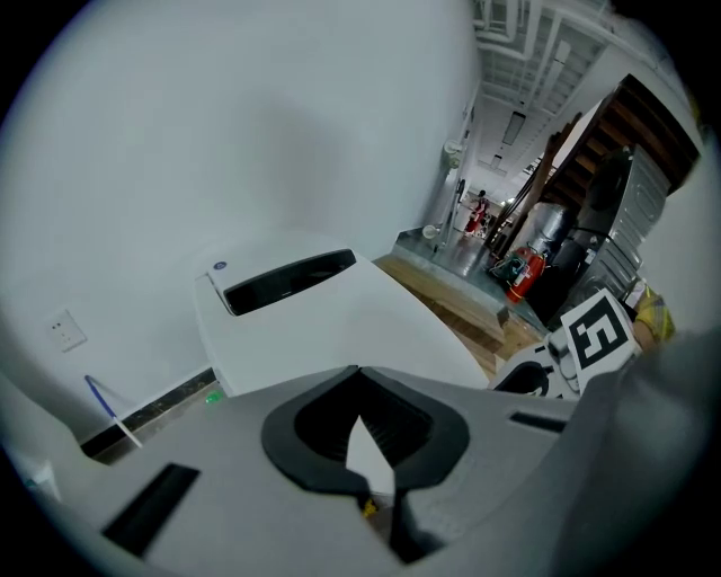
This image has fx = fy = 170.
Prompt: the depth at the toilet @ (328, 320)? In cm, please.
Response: 25.8 cm.

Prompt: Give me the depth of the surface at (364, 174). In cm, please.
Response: 61.3 cm.

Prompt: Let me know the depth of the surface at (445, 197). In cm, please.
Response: 202.6 cm.

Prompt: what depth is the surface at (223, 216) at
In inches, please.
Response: 11.9 in.

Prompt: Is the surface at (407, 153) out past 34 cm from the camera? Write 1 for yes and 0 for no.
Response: 1

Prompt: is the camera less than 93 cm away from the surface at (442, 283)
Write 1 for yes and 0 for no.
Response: 0

